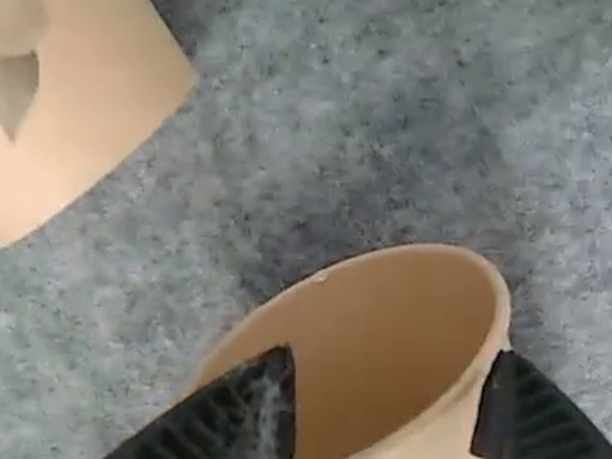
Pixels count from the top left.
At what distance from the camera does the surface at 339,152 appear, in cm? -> 17.8 centimeters
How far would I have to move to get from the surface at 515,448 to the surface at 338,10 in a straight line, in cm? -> 10.6 centimeters
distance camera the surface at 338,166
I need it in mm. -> 179 millimeters
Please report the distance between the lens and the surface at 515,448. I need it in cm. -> 10.2 centimeters
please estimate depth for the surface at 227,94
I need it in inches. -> 6.9 inches
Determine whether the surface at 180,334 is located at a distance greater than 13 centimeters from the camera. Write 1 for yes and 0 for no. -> 1
